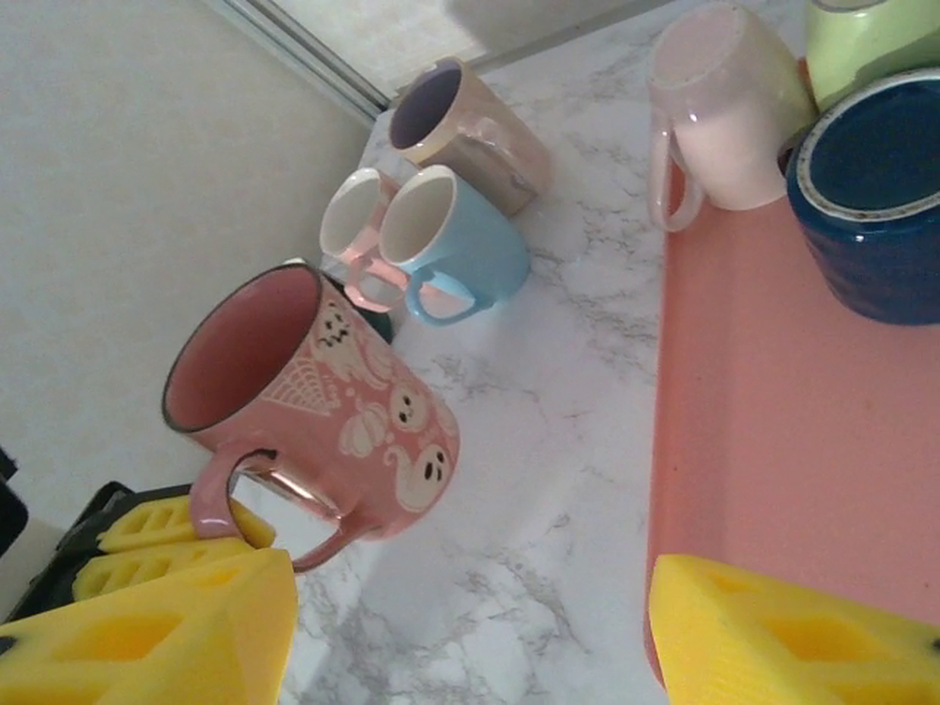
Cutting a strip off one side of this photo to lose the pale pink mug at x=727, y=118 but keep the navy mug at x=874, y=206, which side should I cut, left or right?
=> left
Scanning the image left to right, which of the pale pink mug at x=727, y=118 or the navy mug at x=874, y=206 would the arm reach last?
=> the navy mug
